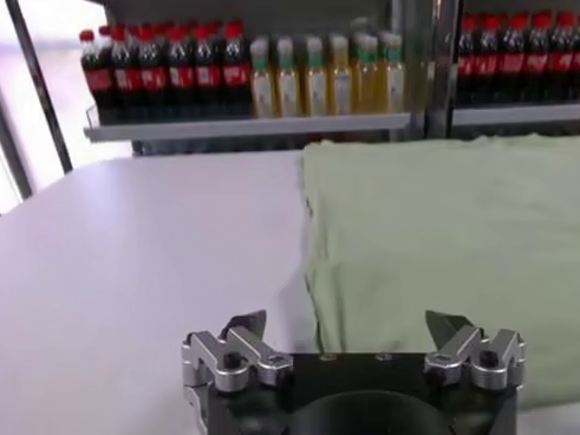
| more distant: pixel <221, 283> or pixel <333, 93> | pixel <333, 93> |
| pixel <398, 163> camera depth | 518 millimeters |
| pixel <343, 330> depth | 260 millimeters |
